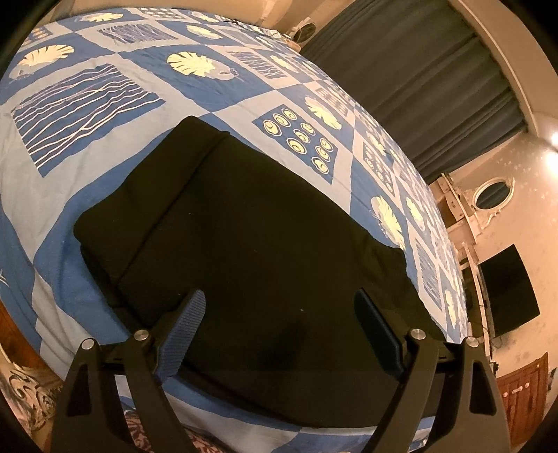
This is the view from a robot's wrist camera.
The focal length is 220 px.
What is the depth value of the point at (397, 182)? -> about 645 millimetres
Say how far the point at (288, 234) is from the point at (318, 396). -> about 122 millimetres
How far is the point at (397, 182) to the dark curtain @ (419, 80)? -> about 2629 millimetres
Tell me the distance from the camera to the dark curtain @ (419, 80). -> about 1818 millimetres
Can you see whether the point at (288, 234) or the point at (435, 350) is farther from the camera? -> the point at (288, 234)
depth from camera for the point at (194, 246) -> about 122 millimetres
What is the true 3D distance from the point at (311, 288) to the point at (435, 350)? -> about 104 millimetres
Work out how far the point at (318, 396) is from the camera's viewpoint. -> about 115 millimetres
